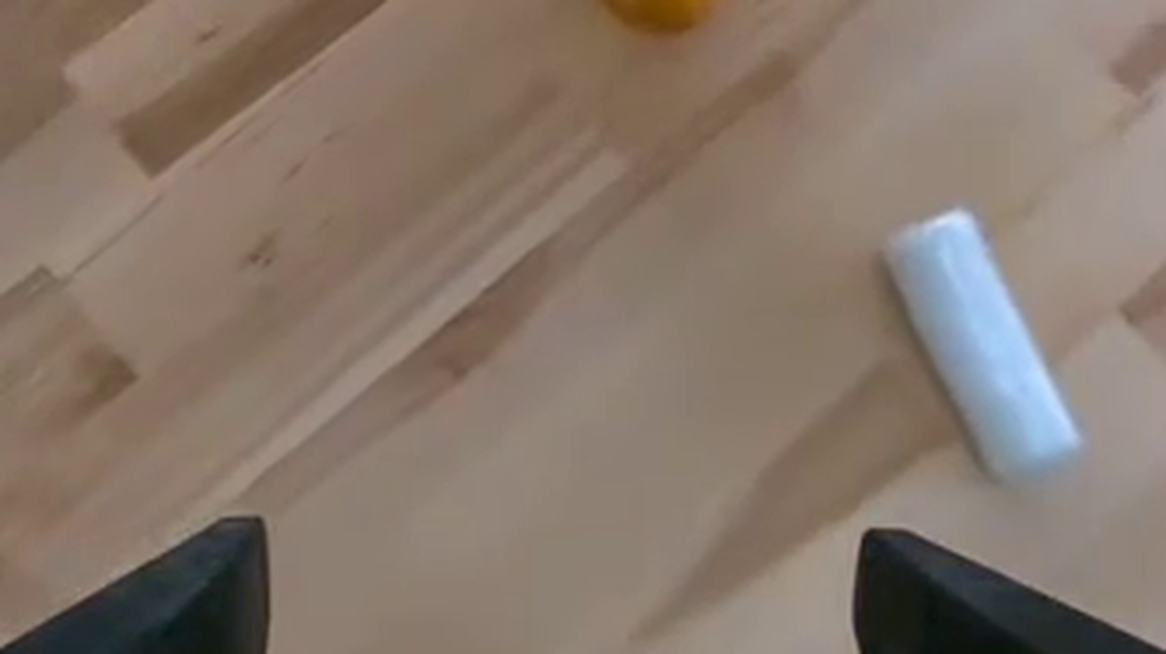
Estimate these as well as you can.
What's the minimum gripper opening that fits around the small white tube in metres? Leave out the unit.
0.027

Compute the real length of the small white tube. Give it in metres. Leave out the unit.
0.080

